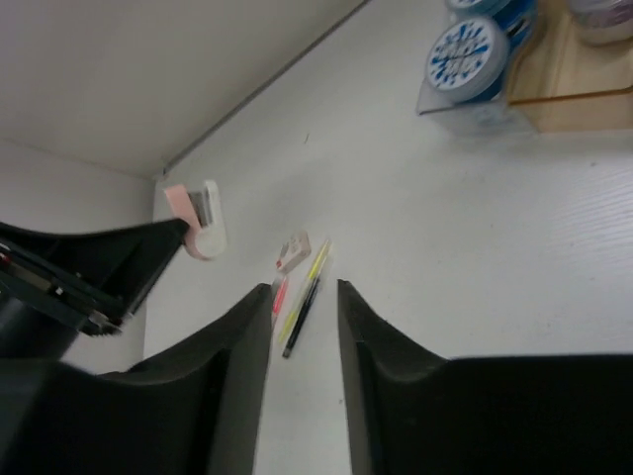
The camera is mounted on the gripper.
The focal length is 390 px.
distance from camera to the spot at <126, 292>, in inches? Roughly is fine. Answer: It's 11 inches away.
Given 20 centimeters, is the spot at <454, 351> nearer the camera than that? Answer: no
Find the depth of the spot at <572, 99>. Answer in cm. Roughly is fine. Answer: 26 centimeters from the camera.
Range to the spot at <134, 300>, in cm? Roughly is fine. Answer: Roughly 28 centimeters.
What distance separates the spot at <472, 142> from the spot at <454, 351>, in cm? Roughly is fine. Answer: ~20 centimeters
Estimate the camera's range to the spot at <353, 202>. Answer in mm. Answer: 465 millimeters from the camera.
